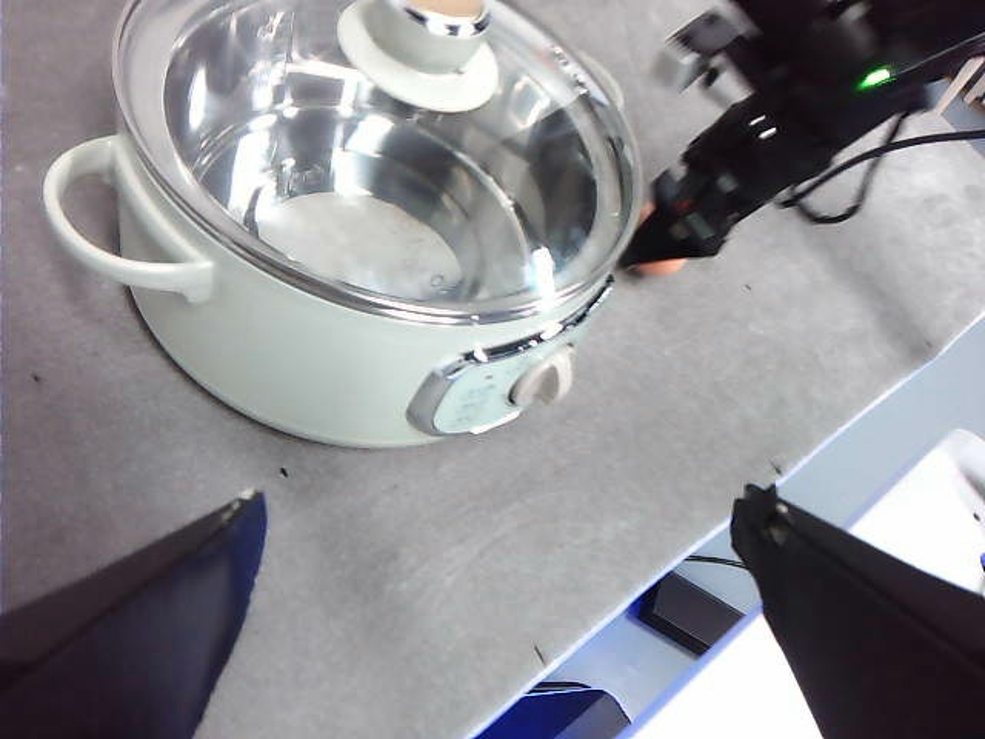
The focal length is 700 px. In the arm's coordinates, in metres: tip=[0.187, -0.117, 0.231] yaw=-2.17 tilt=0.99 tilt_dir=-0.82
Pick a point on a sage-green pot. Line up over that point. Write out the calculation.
Sage-green pot: pixel (277, 354)
Where the gripper would land: (342, 704)
Error right in the picture ≈ -0.053 m
Error up in the picture ≈ 0.115 m
Picture right, in the arm's axes = (cos(yaw), sin(yaw)) = (cos(-2.17), sin(-2.17)) = (-0.564, -0.826)
Picture up, in the arm's axes = (-sin(yaw), cos(yaw)) = (0.826, -0.564)
Move = error right × picture right + error up × picture up = -0.053 × (-0.564, -0.826) + 0.115 × (0.826, -0.564) = (0.125, -0.021) m
New position = tip + move = (0.187, -0.117) + (0.125, -0.021) = (0.312, -0.138) m
Length of the move = √(0.125² + (-0.021)²) = 0.127 m
Lined up to begin with (within 0.02 m)? 0.127 ≥ 0.02, so no
